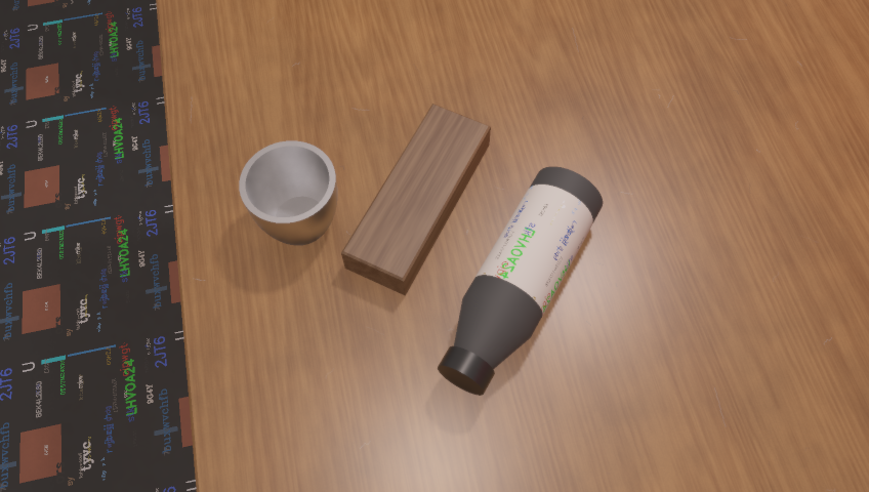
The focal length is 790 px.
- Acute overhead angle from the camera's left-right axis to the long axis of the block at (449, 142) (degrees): 64°
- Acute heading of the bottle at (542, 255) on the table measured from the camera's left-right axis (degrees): 60°
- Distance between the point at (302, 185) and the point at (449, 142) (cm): 10.0cm
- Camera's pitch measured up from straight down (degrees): 27°
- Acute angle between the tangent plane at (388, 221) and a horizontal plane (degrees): 0°
